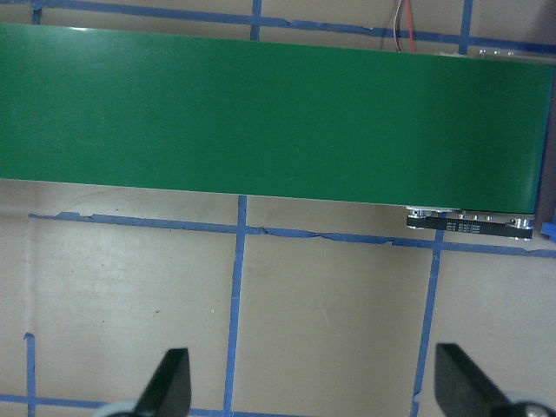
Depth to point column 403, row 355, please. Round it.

Measured from the camera, point column 403, row 355 is 51 centimeters away.

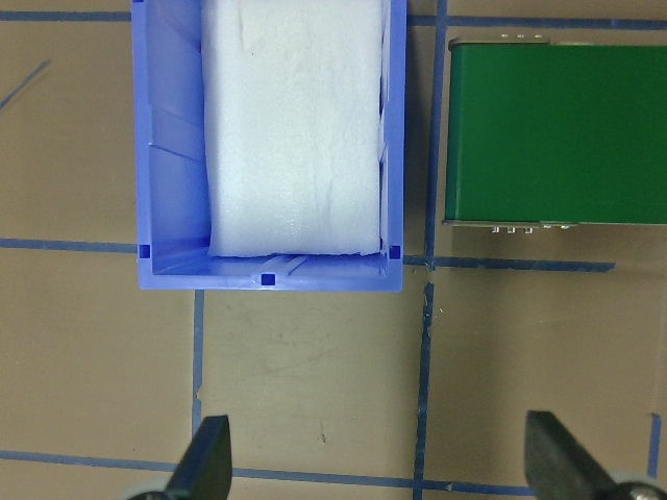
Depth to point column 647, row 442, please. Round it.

Measured from the camera, point column 647, row 442 is 49 centimeters away.

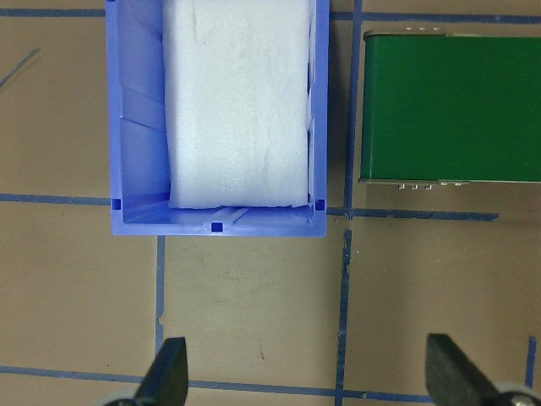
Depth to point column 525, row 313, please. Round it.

Measured from the camera, point column 525, row 313 is 49 centimeters away.

